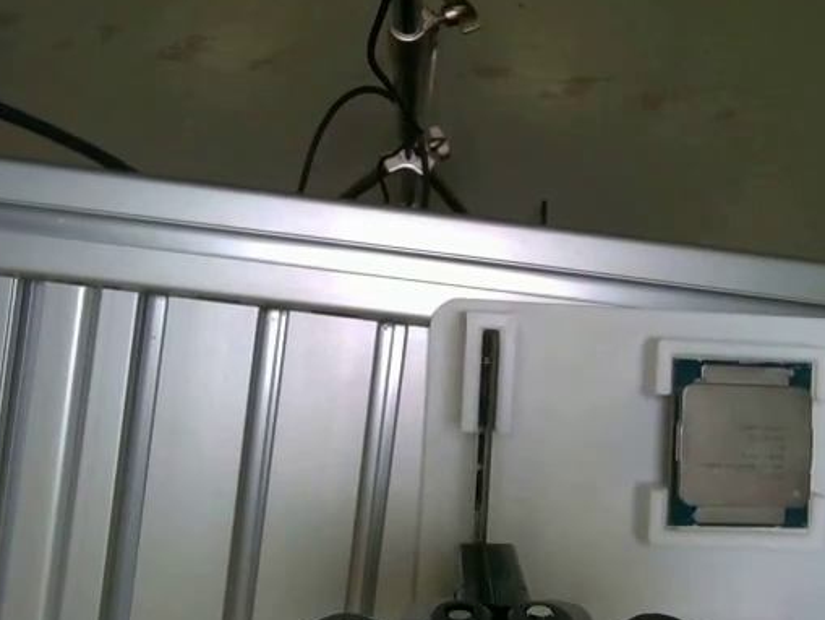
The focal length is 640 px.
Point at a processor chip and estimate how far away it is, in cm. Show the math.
Pixel: (741, 456)
Edge pixels: (738, 525), (744, 361)
Apparent size = √((744 − 738)² + (525 − 361)²) = 164 px
Actual size ≈ 5.1 cm
Distance from the camera = focal length × actual size / apparent size = 640 × 5.1 / 164 = 19.9 cm
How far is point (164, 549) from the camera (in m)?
0.21
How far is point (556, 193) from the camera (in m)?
1.07
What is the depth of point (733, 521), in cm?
19.7
